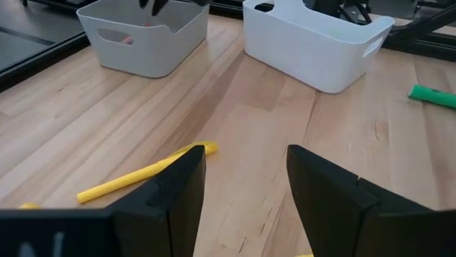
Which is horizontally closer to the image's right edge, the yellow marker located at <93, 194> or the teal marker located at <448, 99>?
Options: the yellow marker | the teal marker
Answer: the teal marker
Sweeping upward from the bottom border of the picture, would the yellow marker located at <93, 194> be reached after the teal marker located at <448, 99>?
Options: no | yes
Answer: no
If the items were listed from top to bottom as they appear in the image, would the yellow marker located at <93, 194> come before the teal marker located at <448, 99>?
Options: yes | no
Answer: no
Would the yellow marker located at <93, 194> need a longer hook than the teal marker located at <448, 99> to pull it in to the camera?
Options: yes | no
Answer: no
